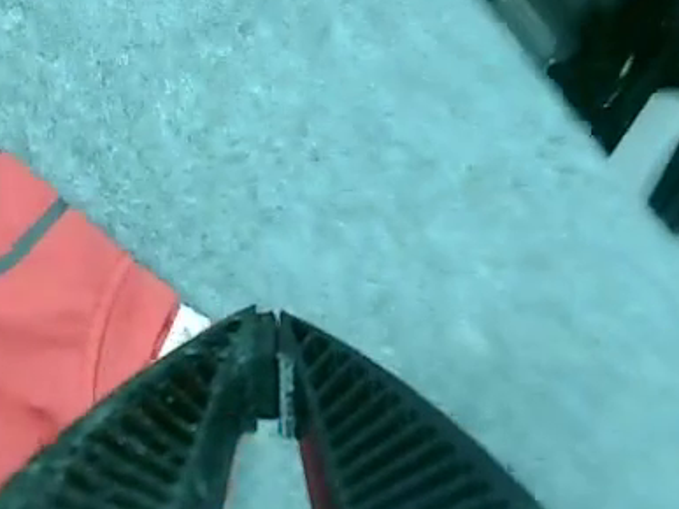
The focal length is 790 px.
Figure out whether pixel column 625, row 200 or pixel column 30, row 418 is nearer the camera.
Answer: pixel column 30, row 418
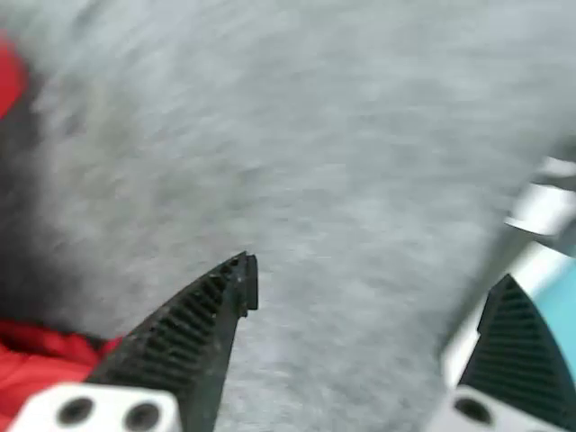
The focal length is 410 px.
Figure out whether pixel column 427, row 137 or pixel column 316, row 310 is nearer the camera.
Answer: pixel column 427, row 137
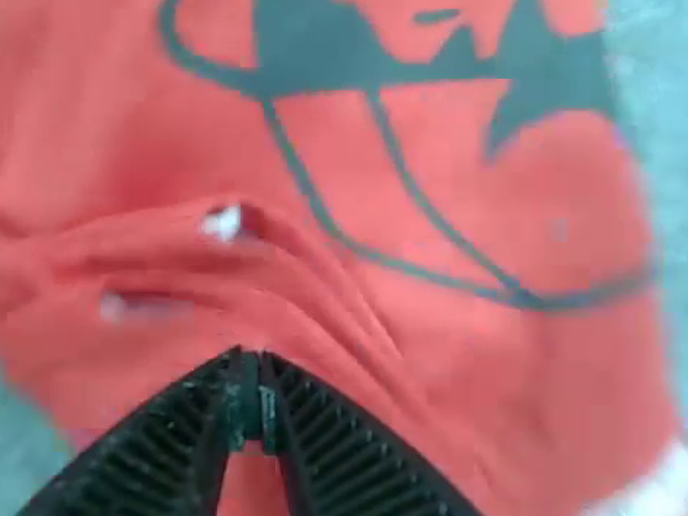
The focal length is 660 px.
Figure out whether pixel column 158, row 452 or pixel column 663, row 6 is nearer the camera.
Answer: pixel column 158, row 452
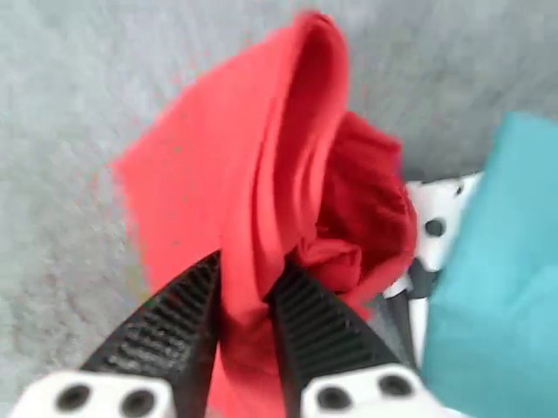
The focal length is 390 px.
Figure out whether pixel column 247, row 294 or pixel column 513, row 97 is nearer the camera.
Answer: pixel column 247, row 294
